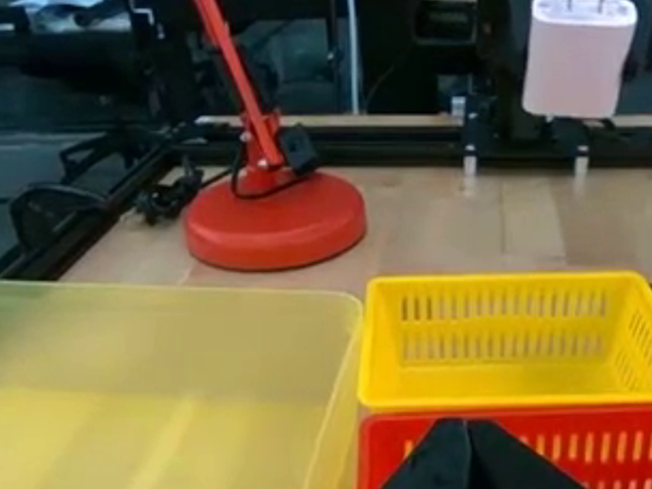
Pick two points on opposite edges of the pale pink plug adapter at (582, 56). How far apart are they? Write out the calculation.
Actual size ~ 4.1 cm
Endpoints: (527, 51), (626, 60)
Apparent size = sqrt((626 - 527)**2 + (60 - 51)**2) = 99 px
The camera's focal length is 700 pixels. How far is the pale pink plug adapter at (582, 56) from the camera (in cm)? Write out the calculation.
Distance from the camera = focal length * actual size / apparent size = 700 * 4.1 / 99 = 29.0 cm
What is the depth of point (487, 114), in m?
0.70
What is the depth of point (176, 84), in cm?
113.3
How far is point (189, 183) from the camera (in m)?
0.63
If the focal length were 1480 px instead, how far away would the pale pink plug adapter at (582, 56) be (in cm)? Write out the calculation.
Distance from the camera = focal length * actual size / apparent size = 1480 * 4.1 / 99 = 61.3 cm
